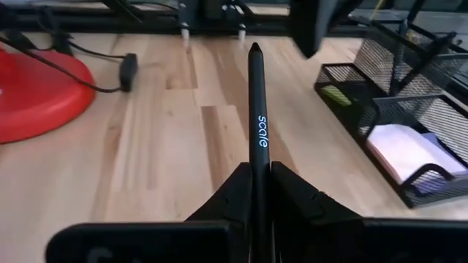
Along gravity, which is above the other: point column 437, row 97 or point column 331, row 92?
Of point column 437, row 97 and point column 331, row 92, point column 437, row 97 is higher.
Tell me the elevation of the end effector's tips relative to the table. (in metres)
The tool tip's height over the table is 0.101m.
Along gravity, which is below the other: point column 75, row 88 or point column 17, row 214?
Of point column 75, row 88 and point column 17, row 214, point column 17, row 214 is lower.
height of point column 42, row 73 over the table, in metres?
Point column 42, row 73 is 0.027m above the table.
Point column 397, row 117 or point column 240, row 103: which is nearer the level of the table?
Of point column 397, row 117 and point column 240, row 103, point column 240, row 103 is lower.
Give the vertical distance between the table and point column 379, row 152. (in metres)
Measured up from the table, point column 379, row 152 is at 0.018m.
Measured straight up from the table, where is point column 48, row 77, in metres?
Point column 48, row 77 is 0.027m above the table.
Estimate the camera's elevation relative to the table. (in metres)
The lens's height over the table is 0.189m.
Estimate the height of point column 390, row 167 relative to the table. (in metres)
Measured up from the table, point column 390, row 167 is at 0.016m.
